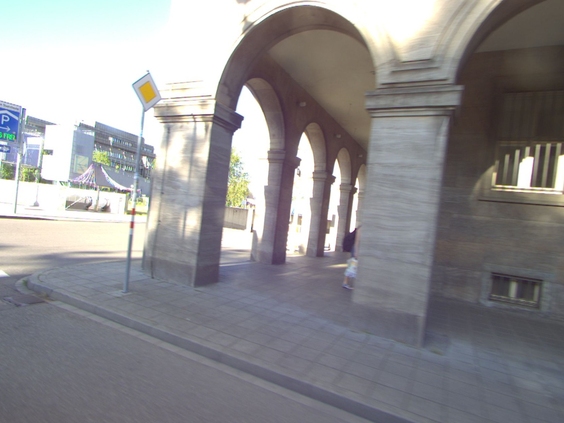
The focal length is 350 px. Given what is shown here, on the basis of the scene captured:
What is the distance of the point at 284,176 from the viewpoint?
9.81m

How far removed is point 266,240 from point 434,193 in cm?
591

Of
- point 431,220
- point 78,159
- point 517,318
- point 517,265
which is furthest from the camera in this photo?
point 78,159

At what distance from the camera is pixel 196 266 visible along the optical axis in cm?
585

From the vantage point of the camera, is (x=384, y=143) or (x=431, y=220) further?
(x=384, y=143)

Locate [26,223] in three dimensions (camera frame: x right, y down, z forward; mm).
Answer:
(-9331, 424, 12313)

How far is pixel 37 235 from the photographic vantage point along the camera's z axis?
1014 cm

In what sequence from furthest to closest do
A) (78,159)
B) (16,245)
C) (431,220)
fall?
(78,159), (16,245), (431,220)

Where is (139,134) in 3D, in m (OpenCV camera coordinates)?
(-2.10, -1.08, 5.04)

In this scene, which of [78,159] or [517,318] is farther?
[78,159]

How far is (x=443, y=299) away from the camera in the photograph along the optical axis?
24.1 ft

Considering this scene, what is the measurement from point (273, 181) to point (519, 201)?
5585 mm

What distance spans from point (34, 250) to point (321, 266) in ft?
24.4

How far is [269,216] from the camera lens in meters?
9.69

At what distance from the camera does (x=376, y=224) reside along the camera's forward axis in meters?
4.64

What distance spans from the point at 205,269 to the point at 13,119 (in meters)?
13.0

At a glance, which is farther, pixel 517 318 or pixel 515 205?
pixel 515 205

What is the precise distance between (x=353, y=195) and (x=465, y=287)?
9.77 metres

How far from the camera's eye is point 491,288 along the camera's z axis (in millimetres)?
7187

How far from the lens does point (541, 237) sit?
22.0ft

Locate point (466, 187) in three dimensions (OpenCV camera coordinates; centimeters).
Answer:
(376, -47, 730)

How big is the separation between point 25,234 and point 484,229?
12.0 m

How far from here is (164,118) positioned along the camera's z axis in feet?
20.6
